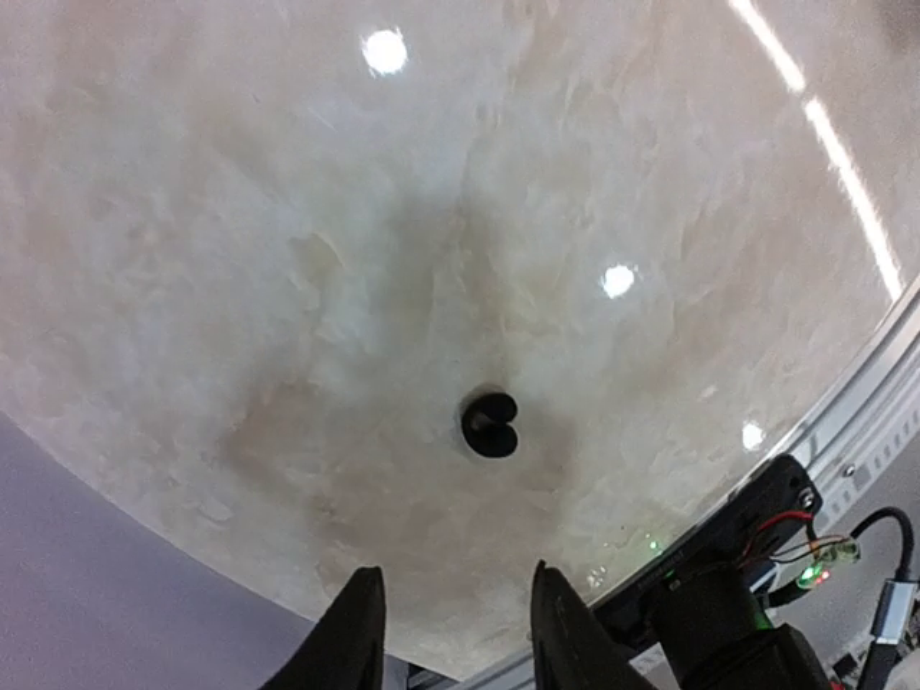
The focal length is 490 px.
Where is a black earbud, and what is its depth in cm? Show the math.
Pixel: (490, 423)
Endpoints: (460, 424), (509, 424)
Size in pixels = 509 - 460 = 49 px
Actual size ≈ 2.0 cm
Distance = focal length × actual size / size in pixels = 490 × 2.0 / 49 = 20.0 cm
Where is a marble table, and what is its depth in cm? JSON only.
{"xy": [289, 216], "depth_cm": 16.2}
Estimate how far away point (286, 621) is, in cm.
29.0
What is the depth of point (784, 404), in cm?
21.4
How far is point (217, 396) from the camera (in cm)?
18.5
